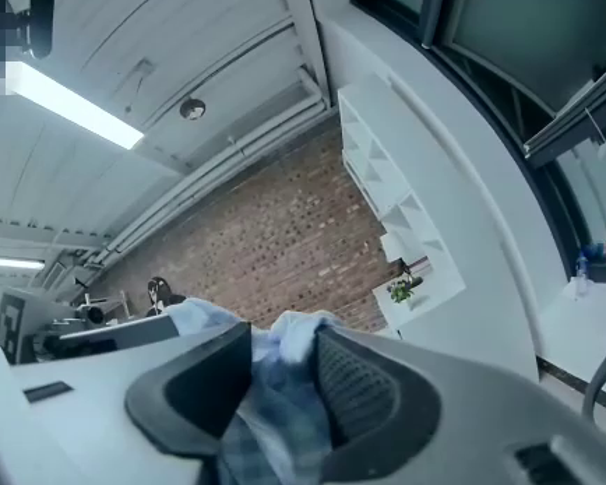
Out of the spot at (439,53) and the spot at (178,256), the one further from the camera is the spot at (178,256).
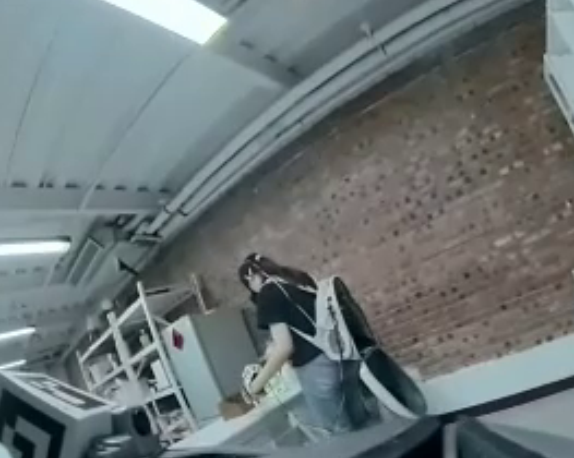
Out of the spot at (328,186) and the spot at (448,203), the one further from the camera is the spot at (328,186).
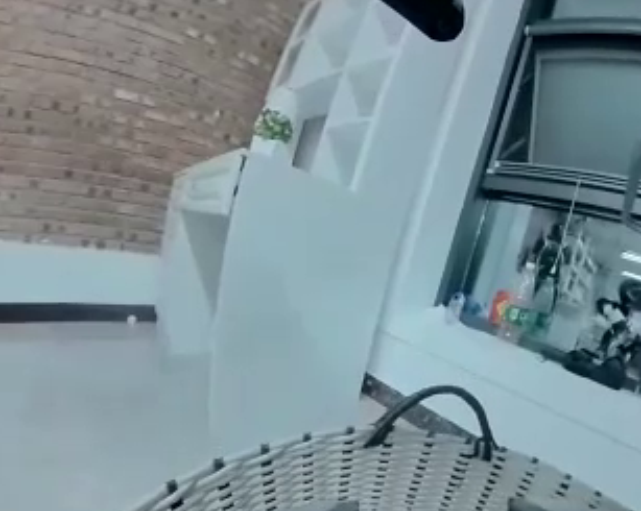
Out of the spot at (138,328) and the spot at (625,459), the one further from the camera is the spot at (138,328).
